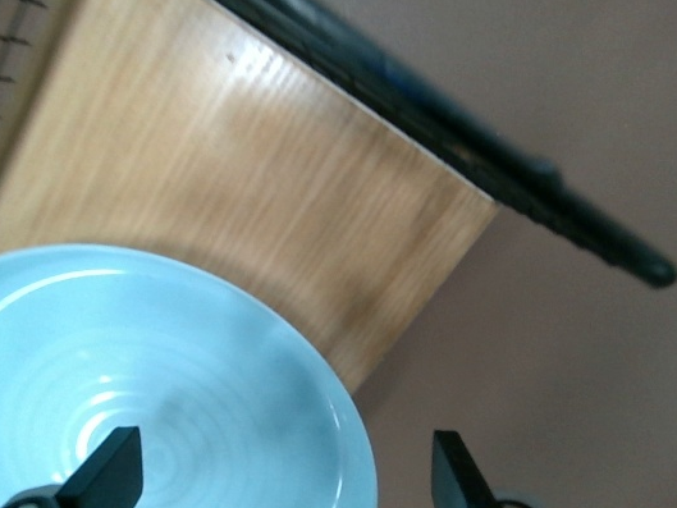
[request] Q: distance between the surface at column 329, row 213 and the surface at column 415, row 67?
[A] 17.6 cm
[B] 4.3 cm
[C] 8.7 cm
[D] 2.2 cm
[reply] [A] 17.6 cm
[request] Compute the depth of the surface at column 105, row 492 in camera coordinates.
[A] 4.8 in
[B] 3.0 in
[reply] [A] 4.8 in
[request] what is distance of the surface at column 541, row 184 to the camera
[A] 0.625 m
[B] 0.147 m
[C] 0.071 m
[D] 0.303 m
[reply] [C] 0.071 m
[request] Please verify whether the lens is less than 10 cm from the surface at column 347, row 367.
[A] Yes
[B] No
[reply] [B] No
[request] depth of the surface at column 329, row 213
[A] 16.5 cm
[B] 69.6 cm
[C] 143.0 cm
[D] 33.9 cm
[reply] [A] 16.5 cm
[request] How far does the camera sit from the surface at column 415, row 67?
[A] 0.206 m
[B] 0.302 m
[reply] [B] 0.302 m
